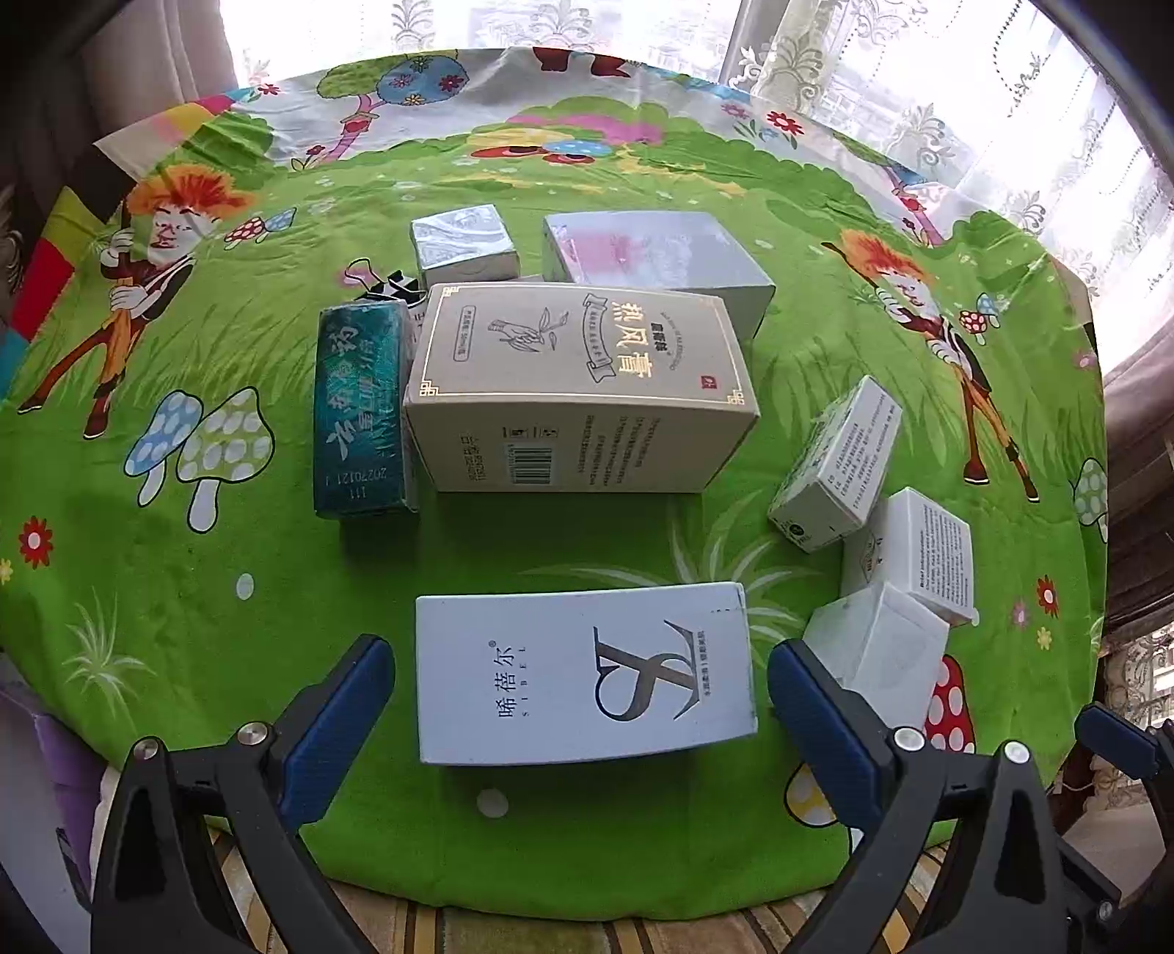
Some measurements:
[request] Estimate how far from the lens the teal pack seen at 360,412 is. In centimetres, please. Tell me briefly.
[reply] Roughly 12.4 cm from the viewpoint.
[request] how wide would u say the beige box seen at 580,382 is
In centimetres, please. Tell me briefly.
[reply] Looks like 6.7 cm.
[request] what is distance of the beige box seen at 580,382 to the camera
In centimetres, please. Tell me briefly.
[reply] The beige box seen at 580,382 sits about 11.5 cm away.
